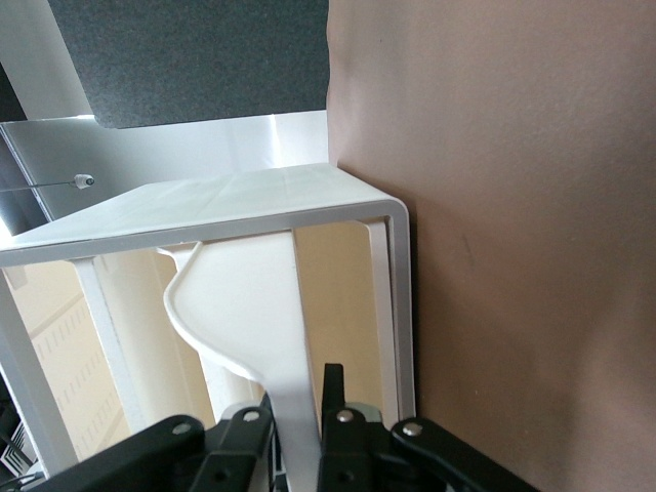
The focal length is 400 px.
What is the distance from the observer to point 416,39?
23.5 centimetres

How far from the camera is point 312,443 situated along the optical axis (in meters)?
0.128

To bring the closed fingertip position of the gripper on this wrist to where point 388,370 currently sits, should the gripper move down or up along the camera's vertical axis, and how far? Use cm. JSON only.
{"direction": "down", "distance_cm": 3.5}

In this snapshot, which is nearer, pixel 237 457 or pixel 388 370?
pixel 237 457

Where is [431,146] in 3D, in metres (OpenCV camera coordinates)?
(0.059, -0.062, 0.235)

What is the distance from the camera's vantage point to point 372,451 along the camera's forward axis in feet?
0.349

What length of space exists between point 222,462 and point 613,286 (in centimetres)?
11.3

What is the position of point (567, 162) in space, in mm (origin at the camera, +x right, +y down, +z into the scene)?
(74, -28, 124)

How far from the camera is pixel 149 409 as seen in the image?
31.4 cm

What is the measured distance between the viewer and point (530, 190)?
0.144 meters

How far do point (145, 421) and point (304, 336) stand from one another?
0.231m

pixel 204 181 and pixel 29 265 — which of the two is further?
pixel 204 181

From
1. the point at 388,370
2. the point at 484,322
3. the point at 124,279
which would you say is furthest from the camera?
the point at 388,370

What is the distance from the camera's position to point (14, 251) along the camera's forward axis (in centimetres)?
25.2

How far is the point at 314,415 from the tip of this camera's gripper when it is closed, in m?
0.038

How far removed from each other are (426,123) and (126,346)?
0.852 feet

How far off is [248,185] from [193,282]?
0.229m

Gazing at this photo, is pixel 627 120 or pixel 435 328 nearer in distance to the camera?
pixel 627 120

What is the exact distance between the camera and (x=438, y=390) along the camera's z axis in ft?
0.894

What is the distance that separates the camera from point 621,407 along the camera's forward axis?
0.114 metres

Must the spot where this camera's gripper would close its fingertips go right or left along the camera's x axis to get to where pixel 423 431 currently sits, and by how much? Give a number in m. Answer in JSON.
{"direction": "right", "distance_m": 0.036}

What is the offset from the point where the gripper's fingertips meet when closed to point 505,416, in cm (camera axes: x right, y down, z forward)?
(9.1, 1.5, 1.8)

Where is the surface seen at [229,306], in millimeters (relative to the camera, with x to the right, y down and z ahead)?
(-46, 26, 179)

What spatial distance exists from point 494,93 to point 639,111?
7.0 centimetres

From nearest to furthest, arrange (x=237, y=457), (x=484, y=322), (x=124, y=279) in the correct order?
(x=237, y=457)
(x=484, y=322)
(x=124, y=279)

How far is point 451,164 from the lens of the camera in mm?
209

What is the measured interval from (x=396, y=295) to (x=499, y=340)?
0.118 metres
